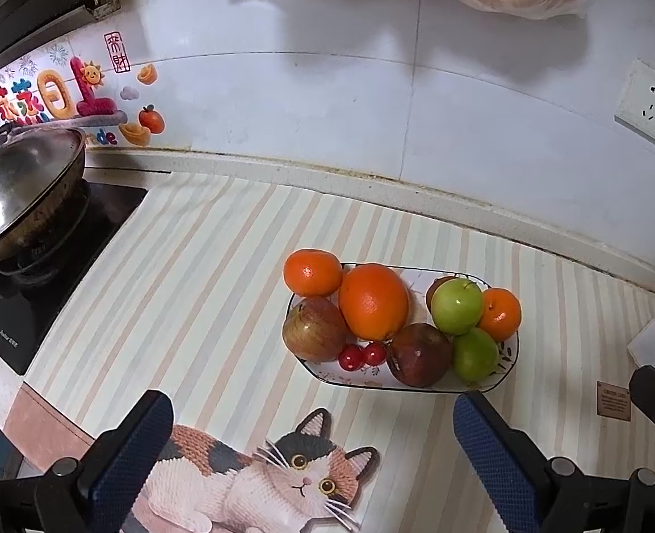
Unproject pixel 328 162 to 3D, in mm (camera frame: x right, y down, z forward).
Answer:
(2, -162, 528)

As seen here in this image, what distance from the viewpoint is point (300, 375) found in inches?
14.84

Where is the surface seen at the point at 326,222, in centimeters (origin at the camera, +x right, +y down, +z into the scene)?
(-0.2, -6.6, 52.1)

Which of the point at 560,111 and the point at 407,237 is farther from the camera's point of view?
the point at 407,237

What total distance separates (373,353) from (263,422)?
0.460ft

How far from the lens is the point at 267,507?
0.933 feet

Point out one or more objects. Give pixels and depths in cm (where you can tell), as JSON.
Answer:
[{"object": "white oval patterned plate", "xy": [502, 369], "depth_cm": 34.9}, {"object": "lidded steel wok", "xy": [8, 193]}]

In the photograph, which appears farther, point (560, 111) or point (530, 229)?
point (530, 229)

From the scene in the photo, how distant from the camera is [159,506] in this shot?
27.5cm

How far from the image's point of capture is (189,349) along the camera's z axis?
39.5 centimetres

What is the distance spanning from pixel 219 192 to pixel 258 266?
0.18 m

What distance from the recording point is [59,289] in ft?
1.47

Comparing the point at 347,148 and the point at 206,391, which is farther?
the point at 347,148

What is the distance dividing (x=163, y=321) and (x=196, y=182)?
0.933ft

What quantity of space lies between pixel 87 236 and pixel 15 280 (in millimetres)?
176

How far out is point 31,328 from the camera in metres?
0.40

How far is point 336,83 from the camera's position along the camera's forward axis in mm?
414

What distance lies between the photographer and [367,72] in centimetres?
38.9
